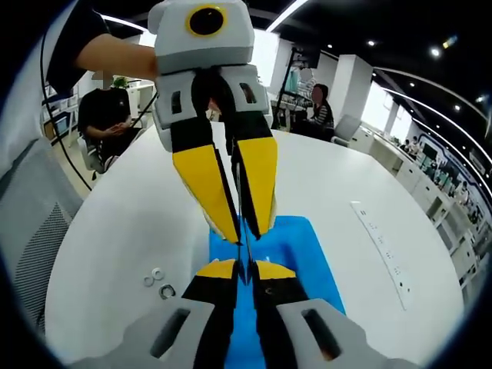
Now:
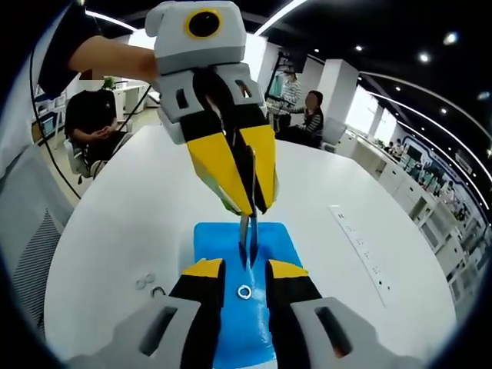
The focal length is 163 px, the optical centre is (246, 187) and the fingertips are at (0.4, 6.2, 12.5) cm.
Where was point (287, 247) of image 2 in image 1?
[311, 243]
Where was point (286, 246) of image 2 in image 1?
[310, 241]
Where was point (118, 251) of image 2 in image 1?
[126, 246]
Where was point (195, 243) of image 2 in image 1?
[211, 241]
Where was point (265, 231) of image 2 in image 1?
[288, 224]
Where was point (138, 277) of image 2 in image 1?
[147, 273]
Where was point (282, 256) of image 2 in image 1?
[306, 252]
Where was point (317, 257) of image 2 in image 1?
[342, 254]
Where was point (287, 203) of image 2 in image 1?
[309, 197]
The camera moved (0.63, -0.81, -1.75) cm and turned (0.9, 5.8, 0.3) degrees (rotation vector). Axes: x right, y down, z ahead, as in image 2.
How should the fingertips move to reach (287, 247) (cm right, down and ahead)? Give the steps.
Same point in image 1: (311, 243)
Lens distortion: small
With the camera's turn undone = (311, 243) rotated by (-0.9, -5.8, -0.3) degrees = (293, 244)
Parallax in x = 293 - 287 = 6 px, too small to triangulate
Depth by eye ≈ 19.8 cm
Right of the camera ≈ 5.3 cm
Down from the camera ≈ 7.9 cm
Offset = (right, down, depth) - fingertips = (5.3, 7.9, 19.8) - (0.4, 6.2, 12.5) = (4.9, 1.7, 7.3) cm
Between the fingers? no
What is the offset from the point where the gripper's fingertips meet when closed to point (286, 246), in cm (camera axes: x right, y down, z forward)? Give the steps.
Same point in image 1: (310, 241)
Lens distortion: small
With the camera's turn undone = (310, 241) rotated by (-0.9, -5.8, -0.3) degrees = (292, 242)
Parallax in x = 292 - 286 = 6 px, too small to triangulate
Depth by eye ≈ 20.0 cm
Right of the camera ≈ 5.2 cm
Down from the camera ≈ 7.7 cm
Offset = (right, down, depth) - fingertips = (5.2, 7.7, 20.0) - (0.4, 6.2, 12.5) = (4.8, 1.5, 7.5) cm
Between the fingers? no
